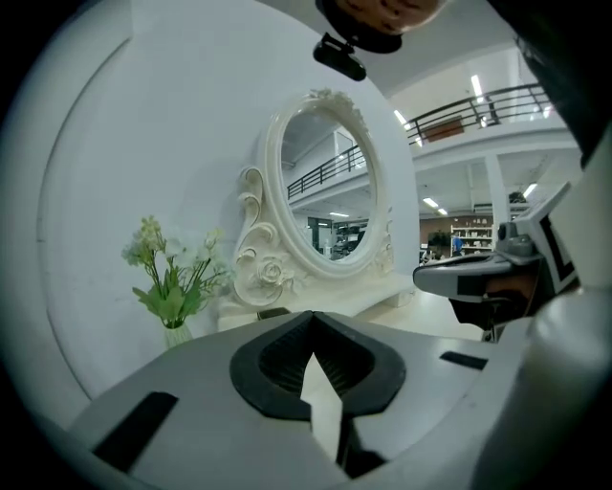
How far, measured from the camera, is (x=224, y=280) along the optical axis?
23.9 centimetres

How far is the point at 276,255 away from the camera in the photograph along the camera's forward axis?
1.061 feet

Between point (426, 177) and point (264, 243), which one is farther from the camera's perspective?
point (426, 177)

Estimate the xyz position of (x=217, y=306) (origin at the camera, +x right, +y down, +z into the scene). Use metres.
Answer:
(-0.188, 0.130, 0.260)

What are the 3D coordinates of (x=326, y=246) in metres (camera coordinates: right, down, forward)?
(0.059, 0.005, 0.452)

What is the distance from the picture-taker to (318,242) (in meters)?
0.433

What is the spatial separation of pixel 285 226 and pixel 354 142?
0.521 meters

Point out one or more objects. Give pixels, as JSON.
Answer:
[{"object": "oval mirror", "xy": [329, 181]}]

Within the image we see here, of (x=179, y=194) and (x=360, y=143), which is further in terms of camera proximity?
(x=360, y=143)

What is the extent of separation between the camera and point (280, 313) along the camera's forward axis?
0.266 meters

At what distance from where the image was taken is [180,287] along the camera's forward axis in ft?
0.529

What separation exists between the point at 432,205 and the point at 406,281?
470.3 cm

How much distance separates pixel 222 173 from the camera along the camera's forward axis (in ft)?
0.956

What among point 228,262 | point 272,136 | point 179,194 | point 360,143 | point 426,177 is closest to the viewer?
point 228,262

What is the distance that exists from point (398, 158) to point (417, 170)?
7.031 ft

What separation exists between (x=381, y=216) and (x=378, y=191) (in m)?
0.113

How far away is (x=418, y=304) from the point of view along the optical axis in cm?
46.5

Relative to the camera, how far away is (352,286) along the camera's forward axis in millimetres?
467
